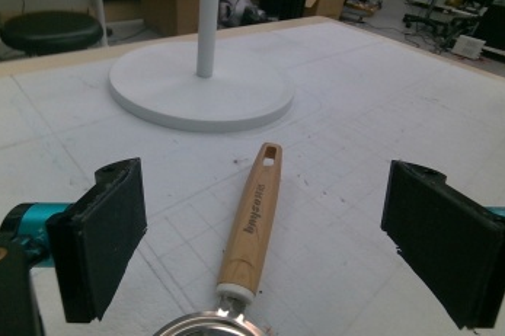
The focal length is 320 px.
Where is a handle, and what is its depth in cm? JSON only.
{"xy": [251, 230], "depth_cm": 18.5}
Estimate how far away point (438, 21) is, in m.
3.248
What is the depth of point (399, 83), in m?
0.440
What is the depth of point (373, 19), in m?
3.381
